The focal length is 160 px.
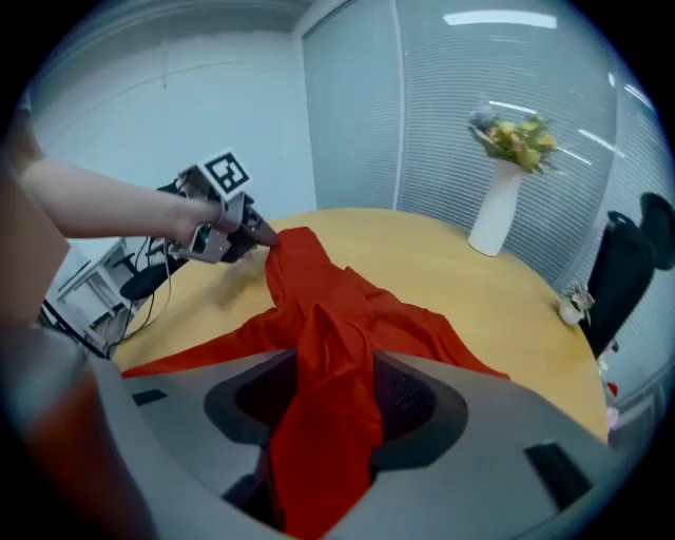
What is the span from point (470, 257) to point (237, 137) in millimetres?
1869

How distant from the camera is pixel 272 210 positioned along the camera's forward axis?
161.4cm

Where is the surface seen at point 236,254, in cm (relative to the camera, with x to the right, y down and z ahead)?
(-17.0, -3.1, 25.1)

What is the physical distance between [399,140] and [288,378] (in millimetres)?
1194

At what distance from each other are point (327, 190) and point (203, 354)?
5.576ft

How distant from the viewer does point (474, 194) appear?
23.99 inches

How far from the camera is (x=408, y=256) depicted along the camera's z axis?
1.037 ft

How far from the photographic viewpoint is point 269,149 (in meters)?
1.254

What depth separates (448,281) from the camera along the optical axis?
25.4 centimetres

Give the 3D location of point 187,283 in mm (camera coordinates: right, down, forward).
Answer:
(-309, 23, 263)

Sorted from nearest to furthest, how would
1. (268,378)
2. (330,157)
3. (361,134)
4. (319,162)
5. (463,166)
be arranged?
(268,378), (463,166), (361,134), (330,157), (319,162)

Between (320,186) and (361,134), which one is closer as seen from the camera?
(361,134)

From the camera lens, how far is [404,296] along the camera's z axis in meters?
0.231

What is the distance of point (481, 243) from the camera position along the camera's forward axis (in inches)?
12.69

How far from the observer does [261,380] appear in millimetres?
60

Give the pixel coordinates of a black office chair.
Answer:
(633, 275)

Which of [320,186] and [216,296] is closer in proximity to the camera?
[216,296]

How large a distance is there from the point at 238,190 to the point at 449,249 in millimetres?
448
